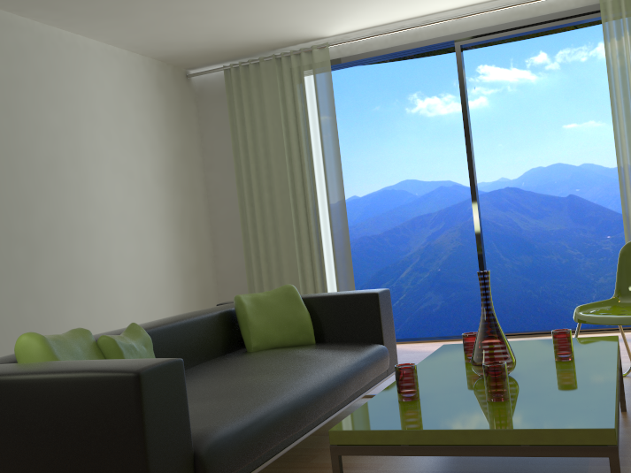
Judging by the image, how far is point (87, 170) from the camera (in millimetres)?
5640

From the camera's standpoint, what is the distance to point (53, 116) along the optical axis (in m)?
5.36

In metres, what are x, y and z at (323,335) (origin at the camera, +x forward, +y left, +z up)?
(4.41, -0.04, -0.56)

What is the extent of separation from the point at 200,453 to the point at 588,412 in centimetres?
115

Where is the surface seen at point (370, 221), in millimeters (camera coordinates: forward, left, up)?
(12616, -874, 239)

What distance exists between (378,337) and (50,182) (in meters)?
2.52

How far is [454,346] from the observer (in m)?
3.85

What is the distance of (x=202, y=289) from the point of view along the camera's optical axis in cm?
701

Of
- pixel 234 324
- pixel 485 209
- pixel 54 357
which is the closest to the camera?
pixel 54 357

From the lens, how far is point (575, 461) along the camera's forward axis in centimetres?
296

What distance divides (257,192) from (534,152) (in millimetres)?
6593

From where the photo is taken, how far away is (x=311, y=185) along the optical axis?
22.3ft

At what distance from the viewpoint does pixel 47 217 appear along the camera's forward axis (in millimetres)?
5181

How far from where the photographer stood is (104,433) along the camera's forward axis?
2163mm

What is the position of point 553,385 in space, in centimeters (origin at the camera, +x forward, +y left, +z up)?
(270, -81, -51)

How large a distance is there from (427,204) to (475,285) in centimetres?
148

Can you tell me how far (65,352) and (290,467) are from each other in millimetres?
1099

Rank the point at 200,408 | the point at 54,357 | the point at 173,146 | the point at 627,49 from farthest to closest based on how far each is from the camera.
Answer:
the point at 173,146, the point at 627,49, the point at 200,408, the point at 54,357

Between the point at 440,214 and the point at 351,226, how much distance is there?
4.64ft

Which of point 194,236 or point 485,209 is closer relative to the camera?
point 194,236

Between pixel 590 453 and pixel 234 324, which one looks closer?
pixel 590 453

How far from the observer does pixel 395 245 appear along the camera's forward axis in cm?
1264

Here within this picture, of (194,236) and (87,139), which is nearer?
(87,139)
